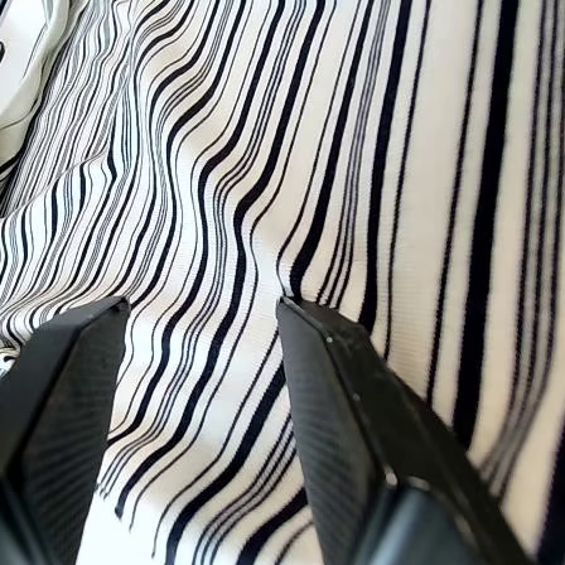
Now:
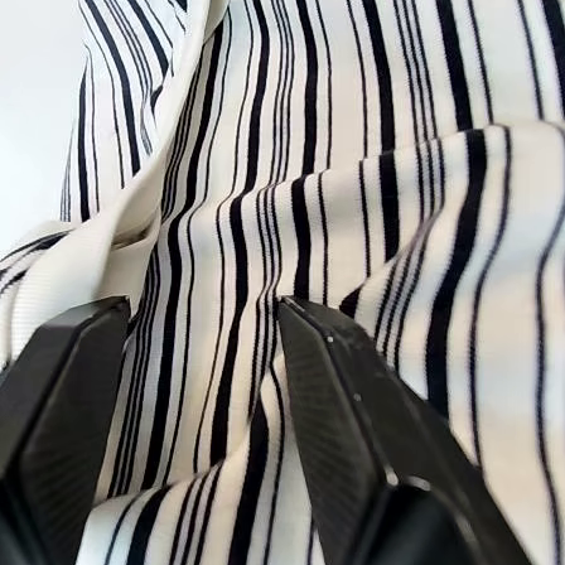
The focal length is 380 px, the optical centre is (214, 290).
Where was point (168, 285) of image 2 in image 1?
moved
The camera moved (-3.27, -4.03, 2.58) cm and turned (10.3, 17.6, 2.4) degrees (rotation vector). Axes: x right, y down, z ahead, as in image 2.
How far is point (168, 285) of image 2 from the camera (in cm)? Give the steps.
In image 1: it moved, so can't triangulate
Depth ≈ 12.9 cm
